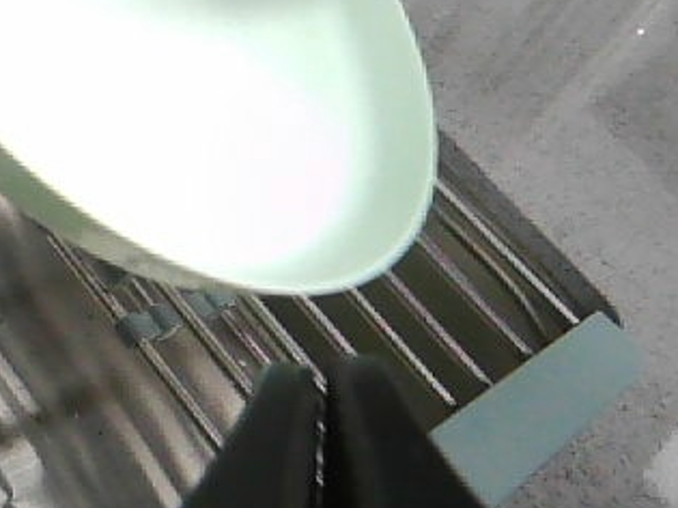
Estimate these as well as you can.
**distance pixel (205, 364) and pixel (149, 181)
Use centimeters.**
approximately 28.4 cm

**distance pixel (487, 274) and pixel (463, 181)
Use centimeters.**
approximately 6.3 cm

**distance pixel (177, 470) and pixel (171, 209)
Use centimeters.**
approximately 29.5 cm

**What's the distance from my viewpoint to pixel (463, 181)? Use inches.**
approximately 23.6 in

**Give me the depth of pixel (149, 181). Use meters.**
approximately 0.251 m

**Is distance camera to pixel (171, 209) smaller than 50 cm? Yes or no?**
yes

